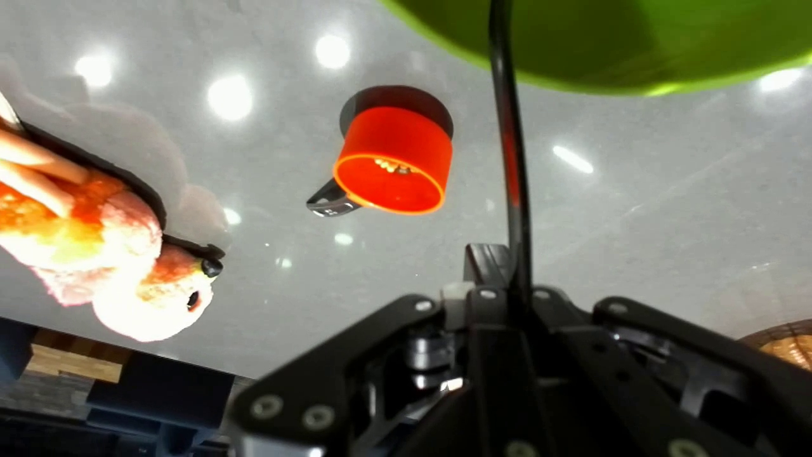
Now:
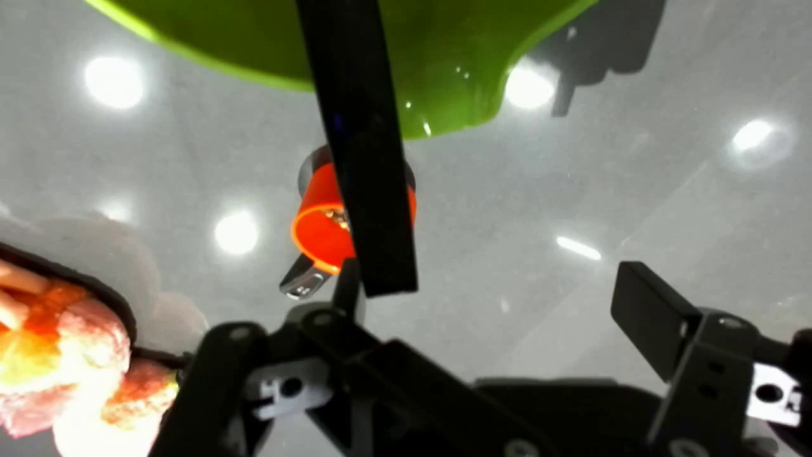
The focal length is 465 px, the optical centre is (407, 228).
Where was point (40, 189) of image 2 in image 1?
[84, 86]
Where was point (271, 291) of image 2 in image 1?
[298, 204]
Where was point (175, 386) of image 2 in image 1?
[201, 274]
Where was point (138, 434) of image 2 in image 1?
[168, 311]
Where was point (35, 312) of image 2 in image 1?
[80, 202]
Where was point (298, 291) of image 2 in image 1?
[325, 211]
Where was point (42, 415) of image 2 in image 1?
[87, 290]
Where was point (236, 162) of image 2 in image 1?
[282, 90]
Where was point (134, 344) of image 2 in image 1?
[164, 233]
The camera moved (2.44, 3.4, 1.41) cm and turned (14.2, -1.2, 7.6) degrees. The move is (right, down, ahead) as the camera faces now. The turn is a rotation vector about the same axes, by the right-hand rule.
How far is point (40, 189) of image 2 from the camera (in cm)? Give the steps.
Match in image 1: (84, 86)
Lens distortion: small
Without the rotation = (84, 86) rotated by (-14.2, 1.2, -7.6) degrees = (100, 247)
Disparity in x = 100 - 40 = 60 px
Pixels from centre = 100 - 407 = -307 px
Depth = (focal length * move right - pixels from centre * move ahead) / disparity = (465 * 2.44 - (-307) * 1.41) / 60 = (1134.6 - (-432.87)) / 60 = 1567.47 / 60 = 26.1 cm
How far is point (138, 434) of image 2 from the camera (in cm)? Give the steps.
Match in image 1: (168, 311)
Lens distortion: small
Without the rotation = (168, 311) rotated by (-14.2, 1.2, -7.6) degrees = (182, 470)
Disparity in x = 182 - 138 = 44 px
Pixels from centre = 182 - 407 = -225 px
Depth = (focal length * move right - pixels from centre * move ahead) / disparity = (465 * 2.44 - (-225) * 1.41) / 44 = (1134.6 - (-317.25)) / 44 = 1451.85 / 44 = 33.0 cm
